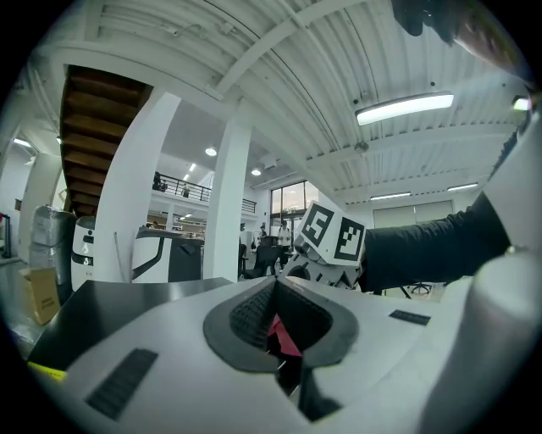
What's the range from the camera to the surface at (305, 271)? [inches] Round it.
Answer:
8 in
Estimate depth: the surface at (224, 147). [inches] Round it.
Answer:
44 in
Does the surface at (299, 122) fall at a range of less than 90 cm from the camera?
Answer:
no
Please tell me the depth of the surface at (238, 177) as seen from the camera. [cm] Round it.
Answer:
111 cm
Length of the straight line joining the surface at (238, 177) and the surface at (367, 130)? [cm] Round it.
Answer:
199 cm
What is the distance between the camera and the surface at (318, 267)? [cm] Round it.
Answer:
18 cm
